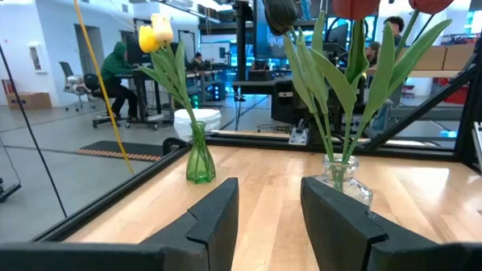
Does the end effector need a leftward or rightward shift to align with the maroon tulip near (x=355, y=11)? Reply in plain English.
Pretty sure it's right.
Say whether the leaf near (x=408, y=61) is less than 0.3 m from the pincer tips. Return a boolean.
true
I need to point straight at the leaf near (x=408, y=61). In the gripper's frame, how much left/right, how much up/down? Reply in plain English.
The alignment correction needed for the leaf near (x=408, y=61) in the gripper's own frame is 0.146 m to the right and 0.048 m up.
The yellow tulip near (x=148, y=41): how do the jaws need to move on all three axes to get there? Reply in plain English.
It's 0.185 m to the left, 0.075 m up and 0.399 m forward.
